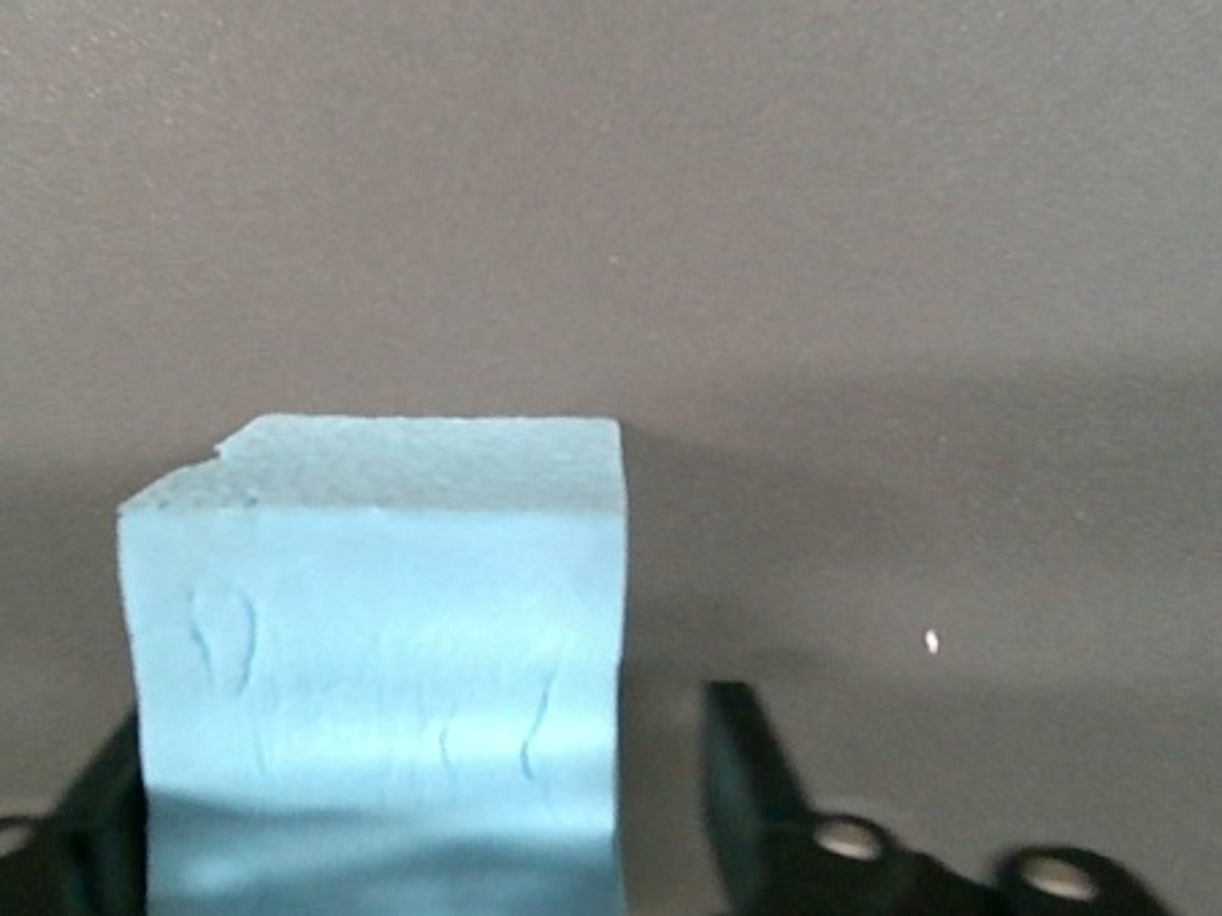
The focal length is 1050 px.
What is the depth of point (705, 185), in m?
0.166
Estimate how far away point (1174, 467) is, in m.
0.168
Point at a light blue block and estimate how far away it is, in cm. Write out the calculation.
Pixel: (375, 605)
Edges: (143, 714), (617, 711)
Size in the image = sqrt((617 - 143)^2 + (714 - 711)^2) = 474 px
True size: about 5.3 cm
Depth = focal length * true size / size in the image = 1050 * 5.3 / 474 = 11.7 cm
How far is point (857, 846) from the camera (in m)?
0.107
